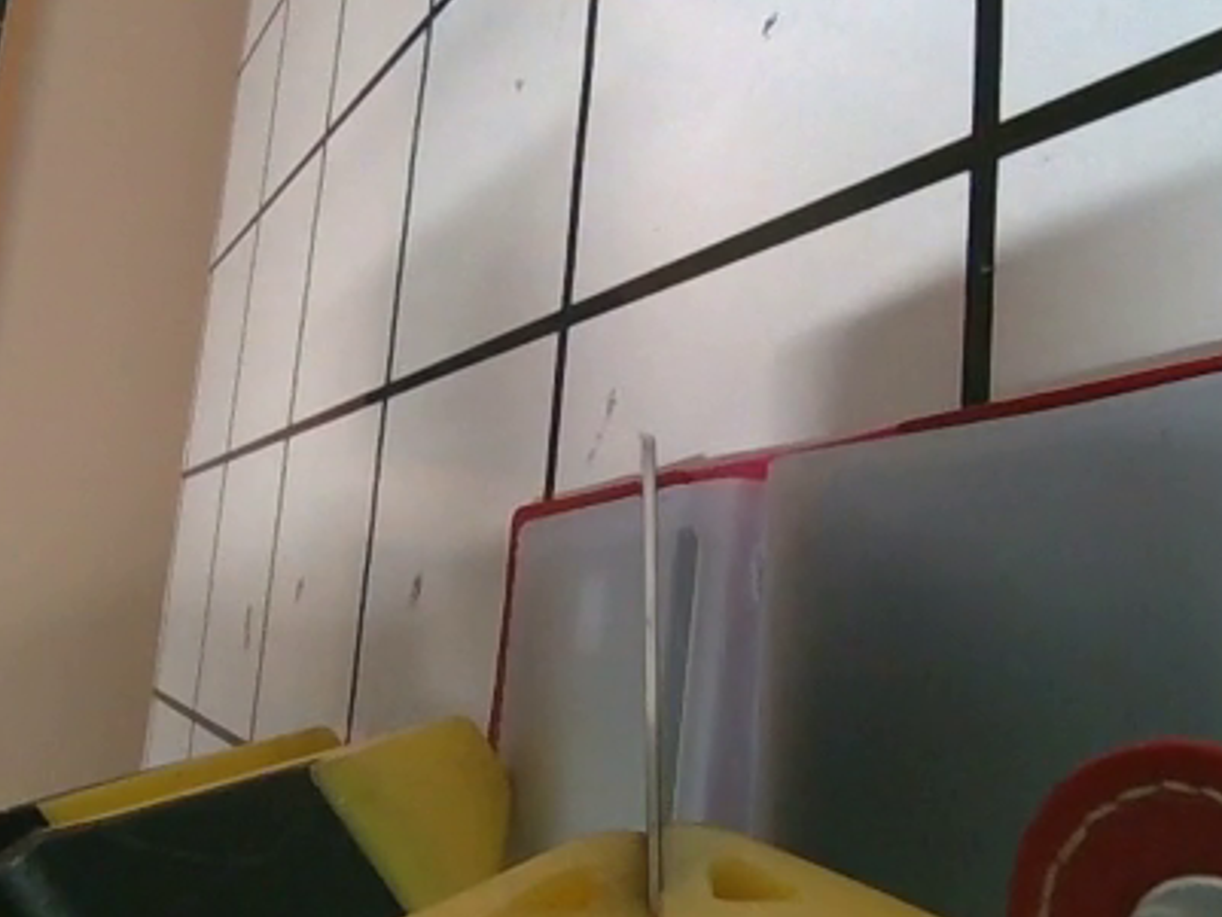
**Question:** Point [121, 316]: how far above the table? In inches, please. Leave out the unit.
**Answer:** 1.3

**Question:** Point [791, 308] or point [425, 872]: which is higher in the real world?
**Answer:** point [425, 872]

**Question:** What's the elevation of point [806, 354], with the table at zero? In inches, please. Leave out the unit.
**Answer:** 0.0

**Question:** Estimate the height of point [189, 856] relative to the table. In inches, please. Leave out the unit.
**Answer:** 2.3

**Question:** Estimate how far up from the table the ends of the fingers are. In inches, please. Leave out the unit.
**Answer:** 1.5

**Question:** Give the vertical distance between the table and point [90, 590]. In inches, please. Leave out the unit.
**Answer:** 1.1

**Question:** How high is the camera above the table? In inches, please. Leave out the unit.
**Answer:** 3.5

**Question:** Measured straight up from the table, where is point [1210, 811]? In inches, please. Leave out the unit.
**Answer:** 0.7

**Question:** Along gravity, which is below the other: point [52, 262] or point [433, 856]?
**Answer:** point [433, 856]

